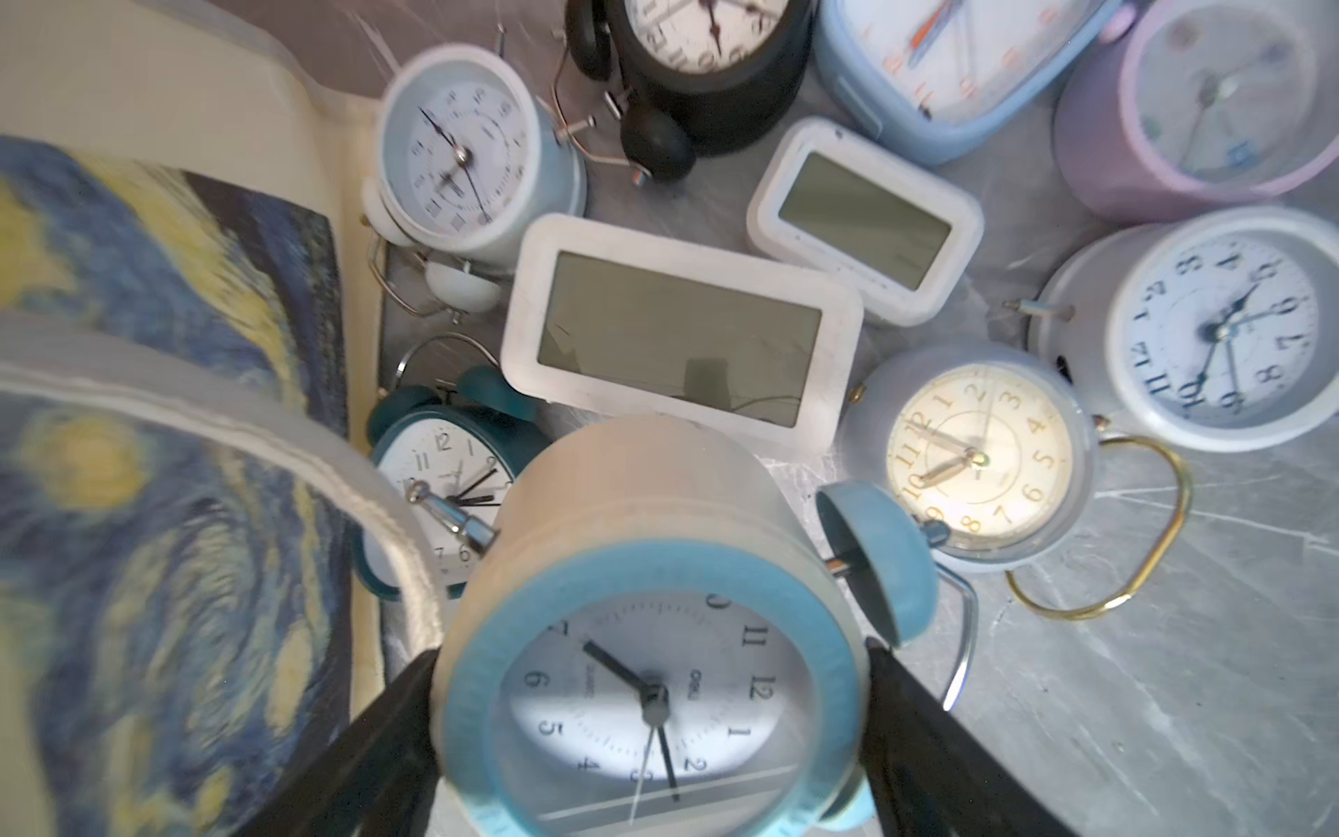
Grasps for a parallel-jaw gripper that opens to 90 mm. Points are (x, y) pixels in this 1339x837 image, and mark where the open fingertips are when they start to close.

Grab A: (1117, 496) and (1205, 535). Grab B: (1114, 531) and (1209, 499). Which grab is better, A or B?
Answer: A

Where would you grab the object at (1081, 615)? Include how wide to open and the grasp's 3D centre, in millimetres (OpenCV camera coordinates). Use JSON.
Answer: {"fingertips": [[1077, 541], [1213, 558]], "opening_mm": 55, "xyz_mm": [222, 60, 212]}

